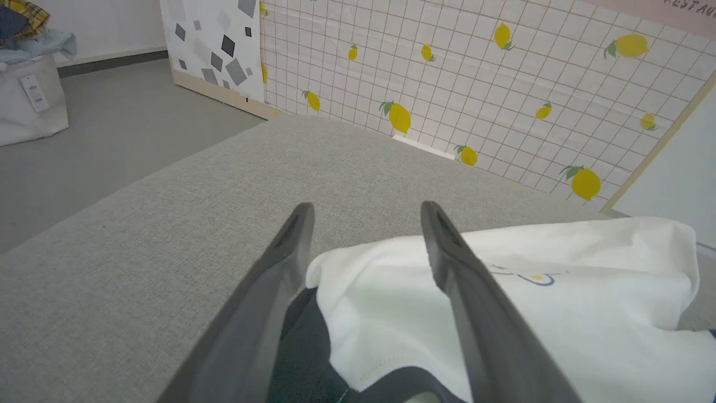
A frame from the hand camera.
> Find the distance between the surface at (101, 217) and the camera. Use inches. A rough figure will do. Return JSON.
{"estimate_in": 9}
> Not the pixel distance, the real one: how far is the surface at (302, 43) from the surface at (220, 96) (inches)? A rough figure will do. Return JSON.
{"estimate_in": 20}
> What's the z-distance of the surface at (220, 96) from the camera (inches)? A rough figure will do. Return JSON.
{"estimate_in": 48}
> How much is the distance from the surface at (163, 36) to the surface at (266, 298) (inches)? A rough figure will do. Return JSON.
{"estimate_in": 79}
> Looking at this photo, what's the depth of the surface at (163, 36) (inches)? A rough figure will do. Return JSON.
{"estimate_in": 59}
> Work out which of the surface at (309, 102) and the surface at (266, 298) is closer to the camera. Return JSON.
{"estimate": "surface at (266, 298)"}
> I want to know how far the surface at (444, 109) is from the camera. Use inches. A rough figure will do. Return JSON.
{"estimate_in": 33}
